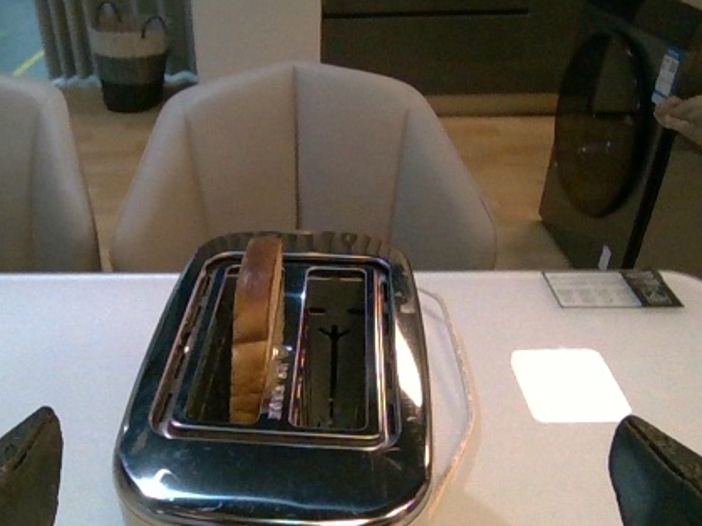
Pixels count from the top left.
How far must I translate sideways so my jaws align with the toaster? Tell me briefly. 0.8 centimetres to the left, more or less.
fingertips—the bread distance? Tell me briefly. It measures 24.8 centimetres.
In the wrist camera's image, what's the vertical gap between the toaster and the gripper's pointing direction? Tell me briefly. The toaster is 14.8 centimetres down.
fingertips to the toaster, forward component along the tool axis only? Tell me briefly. Still 14.3 centimetres.
